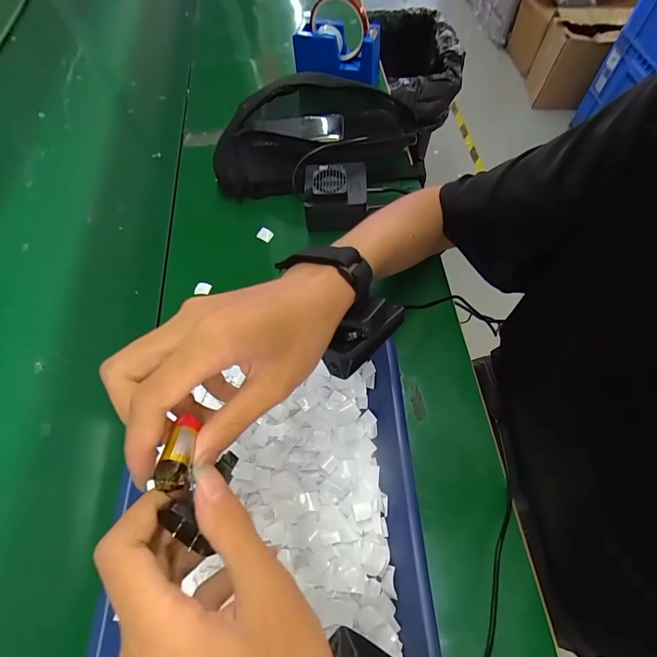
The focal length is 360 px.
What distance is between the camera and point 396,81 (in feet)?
3.10

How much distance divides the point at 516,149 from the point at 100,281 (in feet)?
6.21

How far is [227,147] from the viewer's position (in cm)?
46.2

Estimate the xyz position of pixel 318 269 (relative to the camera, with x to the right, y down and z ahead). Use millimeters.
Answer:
(-7, -38, 234)

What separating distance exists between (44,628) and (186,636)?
28.9cm

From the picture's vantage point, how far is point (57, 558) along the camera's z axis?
0.33 metres

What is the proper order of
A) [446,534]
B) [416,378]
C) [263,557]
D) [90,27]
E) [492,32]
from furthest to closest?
[492,32] > [90,27] > [416,378] > [446,534] > [263,557]

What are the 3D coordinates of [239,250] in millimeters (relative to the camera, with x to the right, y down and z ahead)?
(-152, -132, 611)

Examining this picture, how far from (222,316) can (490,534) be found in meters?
0.30

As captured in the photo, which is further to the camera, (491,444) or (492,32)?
(492,32)

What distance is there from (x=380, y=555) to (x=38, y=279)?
511 millimetres

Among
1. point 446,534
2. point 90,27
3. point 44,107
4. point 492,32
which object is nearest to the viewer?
point 446,534

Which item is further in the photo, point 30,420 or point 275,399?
point 30,420

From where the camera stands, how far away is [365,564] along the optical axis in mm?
290

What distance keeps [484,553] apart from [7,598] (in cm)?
41.1

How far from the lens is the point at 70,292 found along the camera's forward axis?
1.499 ft

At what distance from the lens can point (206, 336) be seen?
0.17 metres

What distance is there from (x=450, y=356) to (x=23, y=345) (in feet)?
1.59

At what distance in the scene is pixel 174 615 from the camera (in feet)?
0.44

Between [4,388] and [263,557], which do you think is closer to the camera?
[263,557]

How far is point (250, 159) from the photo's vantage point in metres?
0.48

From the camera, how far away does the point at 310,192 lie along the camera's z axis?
0.43 m

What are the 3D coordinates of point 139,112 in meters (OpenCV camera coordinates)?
(-0.315, -0.361, 0.600)
